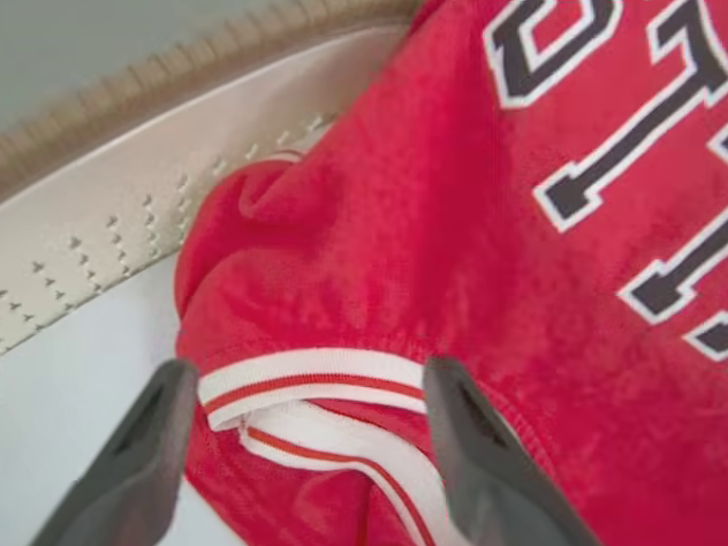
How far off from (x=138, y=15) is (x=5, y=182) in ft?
0.696

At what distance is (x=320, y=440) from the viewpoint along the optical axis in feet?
0.627

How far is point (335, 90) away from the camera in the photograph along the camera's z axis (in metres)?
0.191

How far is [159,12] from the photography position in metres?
0.304

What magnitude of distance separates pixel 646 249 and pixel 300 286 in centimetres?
9.4

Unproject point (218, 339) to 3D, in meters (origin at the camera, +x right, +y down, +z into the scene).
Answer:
(-0.048, 0.022, 0.181)

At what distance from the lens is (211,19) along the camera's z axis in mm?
313

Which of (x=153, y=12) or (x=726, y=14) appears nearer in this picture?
(x=726, y=14)

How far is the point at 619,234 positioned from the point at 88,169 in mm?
138

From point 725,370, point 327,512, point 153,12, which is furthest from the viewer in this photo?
point 153,12

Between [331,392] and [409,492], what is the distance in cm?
4.9

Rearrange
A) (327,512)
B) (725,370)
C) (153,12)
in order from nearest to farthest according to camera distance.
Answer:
1. (725,370)
2. (327,512)
3. (153,12)

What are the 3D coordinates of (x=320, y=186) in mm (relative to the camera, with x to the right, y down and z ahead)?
(-13, -25, 167)

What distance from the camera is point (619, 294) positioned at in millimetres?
153

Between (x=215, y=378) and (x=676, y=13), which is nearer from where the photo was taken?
(x=676, y=13)

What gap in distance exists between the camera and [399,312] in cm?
17.7

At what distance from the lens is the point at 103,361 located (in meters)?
0.197

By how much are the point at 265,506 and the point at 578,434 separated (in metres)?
0.116

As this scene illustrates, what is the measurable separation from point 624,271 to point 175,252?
6.07 inches

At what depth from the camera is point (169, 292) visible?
21.4 cm

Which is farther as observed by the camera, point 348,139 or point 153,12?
point 153,12

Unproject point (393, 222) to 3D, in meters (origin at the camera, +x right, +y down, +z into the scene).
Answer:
(0.008, -0.014, 0.167)

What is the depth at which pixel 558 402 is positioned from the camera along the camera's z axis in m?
0.179
